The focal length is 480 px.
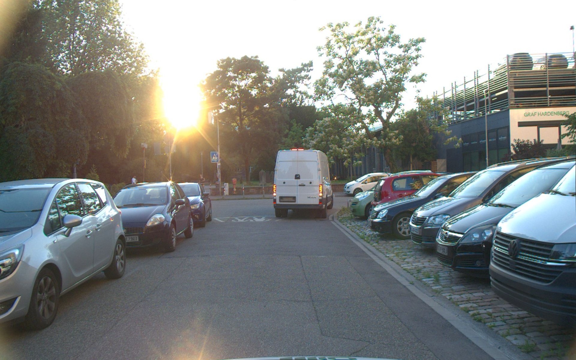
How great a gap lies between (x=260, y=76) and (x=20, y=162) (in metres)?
41.5

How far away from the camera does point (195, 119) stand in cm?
5495

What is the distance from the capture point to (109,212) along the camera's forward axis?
24.6ft

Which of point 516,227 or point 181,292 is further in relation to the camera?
point 181,292

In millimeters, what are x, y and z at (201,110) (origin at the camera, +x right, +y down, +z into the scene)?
(-10187, -7119, 54041)

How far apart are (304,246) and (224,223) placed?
6.78m

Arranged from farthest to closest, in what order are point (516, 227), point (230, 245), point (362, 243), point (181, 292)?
point (362, 243) → point (230, 245) → point (181, 292) → point (516, 227)

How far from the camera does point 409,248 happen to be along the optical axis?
34.7ft

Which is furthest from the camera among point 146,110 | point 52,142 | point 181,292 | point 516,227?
point 146,110

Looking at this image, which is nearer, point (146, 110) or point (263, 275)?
point (263, 275)

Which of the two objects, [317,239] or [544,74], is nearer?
[317,239]

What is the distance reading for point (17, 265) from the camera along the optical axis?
15.7 feet

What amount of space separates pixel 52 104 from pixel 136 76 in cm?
2962

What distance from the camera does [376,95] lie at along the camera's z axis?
35651 mm

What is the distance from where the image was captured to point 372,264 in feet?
30.0

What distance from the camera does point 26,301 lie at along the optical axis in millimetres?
4792

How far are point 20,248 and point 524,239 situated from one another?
5040 mm

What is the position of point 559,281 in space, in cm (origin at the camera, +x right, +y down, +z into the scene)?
(226, 85, 411)

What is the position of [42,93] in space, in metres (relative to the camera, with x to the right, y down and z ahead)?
(-8.54, -2.73, 16.56)

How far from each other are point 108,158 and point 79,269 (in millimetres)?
38171

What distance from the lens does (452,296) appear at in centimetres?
658

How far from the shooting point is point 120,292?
22.6 feet

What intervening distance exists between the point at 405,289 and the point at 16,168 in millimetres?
13724
